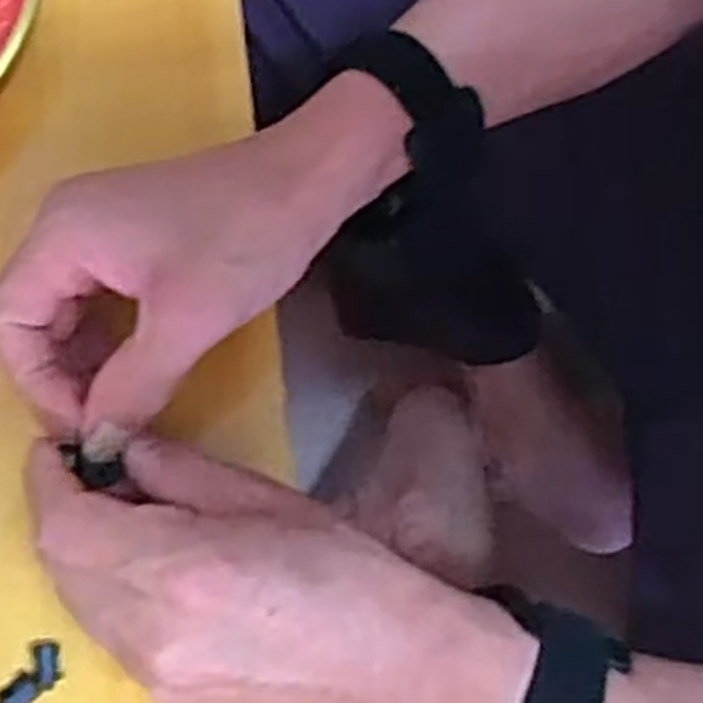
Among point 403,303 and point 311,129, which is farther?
point 403,303

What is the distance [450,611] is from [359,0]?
0.372m

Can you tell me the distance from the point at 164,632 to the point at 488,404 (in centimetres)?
40.2

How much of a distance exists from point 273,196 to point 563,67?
0.412ft

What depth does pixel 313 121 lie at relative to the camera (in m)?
0.366

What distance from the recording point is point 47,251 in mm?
333

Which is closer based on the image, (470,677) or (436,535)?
(470,677)

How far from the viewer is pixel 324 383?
0.882 metres

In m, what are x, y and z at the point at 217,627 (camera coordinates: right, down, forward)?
(-0.039, 0.078, 0.322)

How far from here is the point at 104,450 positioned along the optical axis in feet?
1.156

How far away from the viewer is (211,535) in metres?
0.322

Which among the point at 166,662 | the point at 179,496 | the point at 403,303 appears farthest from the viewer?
the point at 403,303

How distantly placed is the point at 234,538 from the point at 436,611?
69mm

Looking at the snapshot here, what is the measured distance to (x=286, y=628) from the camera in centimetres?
33.1

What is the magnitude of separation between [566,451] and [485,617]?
355 millimetres

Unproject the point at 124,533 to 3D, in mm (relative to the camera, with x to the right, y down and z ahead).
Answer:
(-66, 52, 320)

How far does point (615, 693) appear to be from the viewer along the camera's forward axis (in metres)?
0.348

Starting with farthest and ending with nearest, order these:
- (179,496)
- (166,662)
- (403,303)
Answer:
(403,303)
(179,496)
(166,662)

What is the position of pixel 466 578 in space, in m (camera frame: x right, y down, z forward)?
(0.066, 0.133, 0.678)

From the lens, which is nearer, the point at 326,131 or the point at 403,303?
the point at 326,131

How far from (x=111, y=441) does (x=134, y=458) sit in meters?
0.012

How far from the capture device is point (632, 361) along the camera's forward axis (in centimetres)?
67.5

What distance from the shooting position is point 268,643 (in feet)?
1.078
